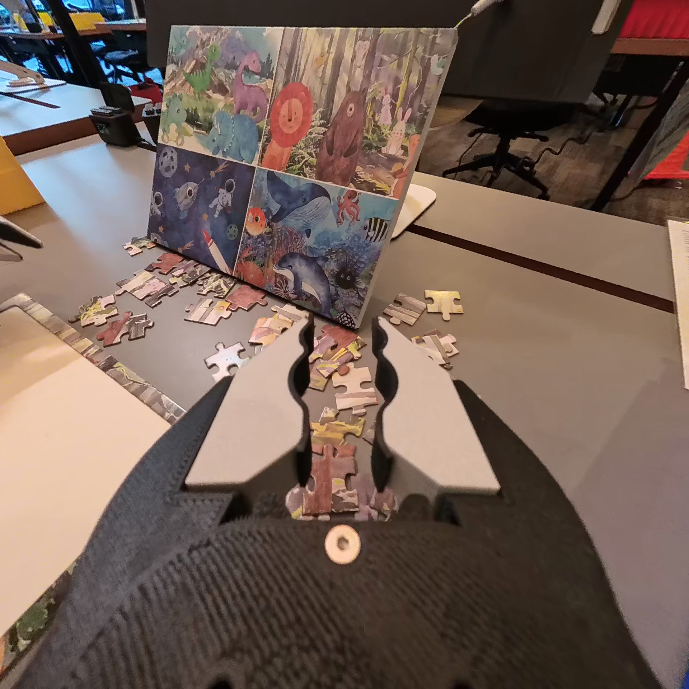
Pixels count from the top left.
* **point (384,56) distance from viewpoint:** 216 millimetres.
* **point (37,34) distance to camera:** 2688 millimetres.
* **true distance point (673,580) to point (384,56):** 372 millimetres.
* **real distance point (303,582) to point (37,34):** 4858 millimetres.
